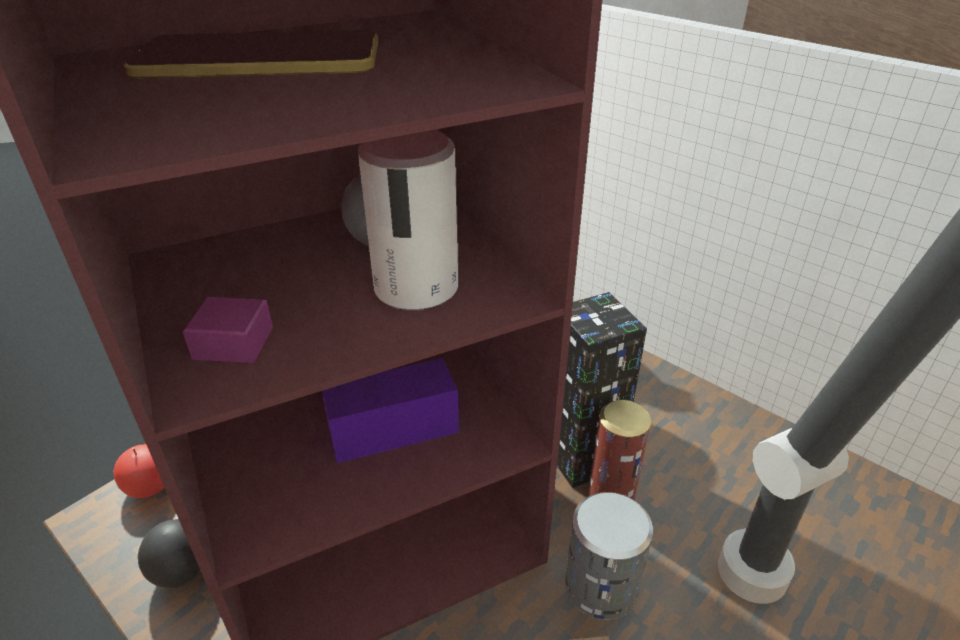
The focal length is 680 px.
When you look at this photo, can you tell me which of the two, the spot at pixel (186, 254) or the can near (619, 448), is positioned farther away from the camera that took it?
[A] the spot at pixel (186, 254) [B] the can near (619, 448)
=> [B]
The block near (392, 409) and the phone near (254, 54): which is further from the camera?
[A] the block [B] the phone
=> [A]
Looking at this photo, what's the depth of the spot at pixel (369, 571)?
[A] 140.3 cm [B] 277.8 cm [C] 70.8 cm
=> [C]
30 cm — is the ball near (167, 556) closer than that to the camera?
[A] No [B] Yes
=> [A]
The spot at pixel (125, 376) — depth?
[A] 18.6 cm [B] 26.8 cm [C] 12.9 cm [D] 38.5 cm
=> [D]
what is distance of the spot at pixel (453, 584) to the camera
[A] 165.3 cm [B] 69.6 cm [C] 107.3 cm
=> [B]
